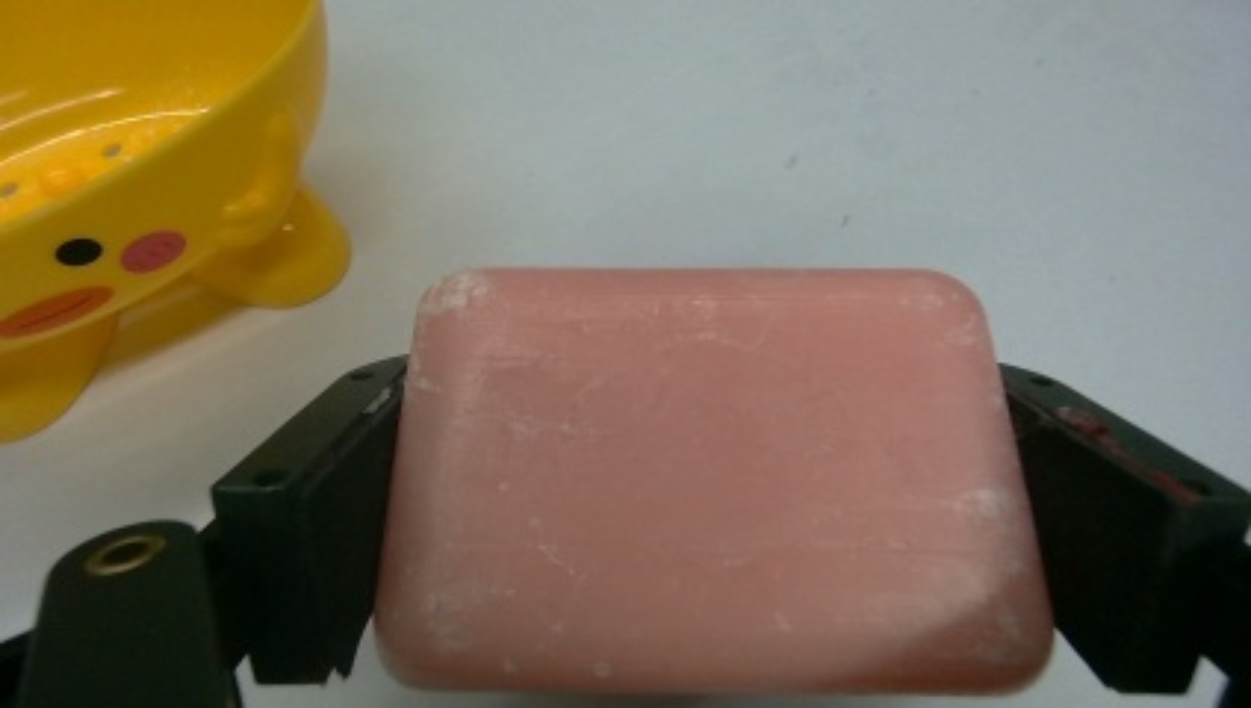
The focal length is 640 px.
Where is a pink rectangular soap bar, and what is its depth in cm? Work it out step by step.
Location: (709, 505)
Endpoints: (393, 482), (1022, 482)
Size in pixels = 1022 − 393 = 629 px
True size ≈ 7.3 cm
Distance from the camera = focal length × true size / size in pixels = 640 × 7.3 / 629 = 7.4 cm
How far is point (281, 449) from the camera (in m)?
0.068
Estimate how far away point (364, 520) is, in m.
0.072
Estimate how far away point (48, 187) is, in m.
0.132
